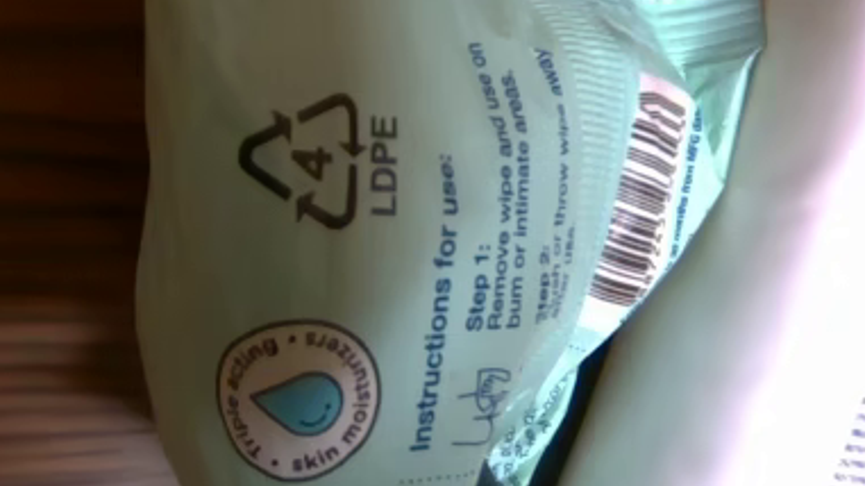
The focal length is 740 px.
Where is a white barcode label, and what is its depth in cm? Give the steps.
Position in the image: (641, 228)
Edge pixels: (612, 331), (675, 87)
Apparent span = sqrt((675 - 612)**2 + (331 - 87)**2) = 252 px
Actual span ~ 3.4 cm
Distance from the camera = focal length * actual span / apparent span = 740 * 3.4 / 252 = 10.0 cm
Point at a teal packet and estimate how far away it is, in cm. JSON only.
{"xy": [443, 116], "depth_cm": 6.7}
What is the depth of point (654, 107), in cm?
9.3
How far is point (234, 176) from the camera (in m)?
0.064
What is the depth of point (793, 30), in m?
0.107
